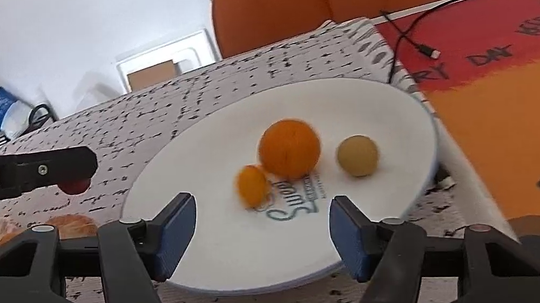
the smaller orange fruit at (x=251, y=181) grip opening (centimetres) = 2.2
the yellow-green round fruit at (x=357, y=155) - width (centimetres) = 2.8
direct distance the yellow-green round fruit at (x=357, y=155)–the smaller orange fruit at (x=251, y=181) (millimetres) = 71
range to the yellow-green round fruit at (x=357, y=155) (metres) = 0.249
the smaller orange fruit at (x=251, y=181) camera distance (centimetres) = 26.3
